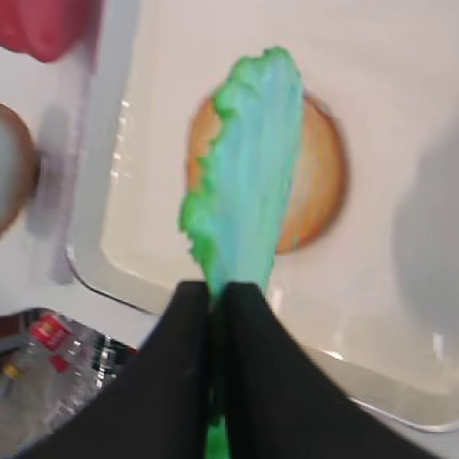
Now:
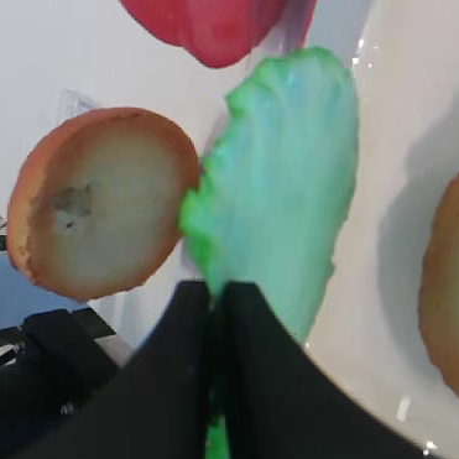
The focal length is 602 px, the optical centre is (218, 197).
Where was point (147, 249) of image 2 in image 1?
[0, 205]
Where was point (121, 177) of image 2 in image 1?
out of view
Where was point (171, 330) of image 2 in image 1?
on the gripper
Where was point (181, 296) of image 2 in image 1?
on the gripper
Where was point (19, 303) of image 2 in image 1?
out of view
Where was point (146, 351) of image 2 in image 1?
on the gripper
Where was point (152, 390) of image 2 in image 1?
on the gripper
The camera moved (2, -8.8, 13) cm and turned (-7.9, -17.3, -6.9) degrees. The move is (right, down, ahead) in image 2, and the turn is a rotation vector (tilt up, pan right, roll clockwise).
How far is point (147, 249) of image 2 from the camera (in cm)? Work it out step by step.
Match in image 1: (0, 205)
Lens distortion: small
Corrected for the turn = (0, 205) rotated by (7.9, 17.3, 6.9) degrees = (195, 109)
Disparity in y = 109 - 249 = -140 px
Pixels from centre = 109 - 197 = -88 px
Depth = (focal length * move down - pixels from centre * move ahead) / disparity = (602 * (-8.8) - (-88) * 13) / (-140) = (-5297.6 - (-1144)) / (-140) = -4153.6 / (-140) = 29.7 cm
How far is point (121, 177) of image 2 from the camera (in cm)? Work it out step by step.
Match in image 1: out of view, so can't triangulate
Estimated depth: about 27.4 cm
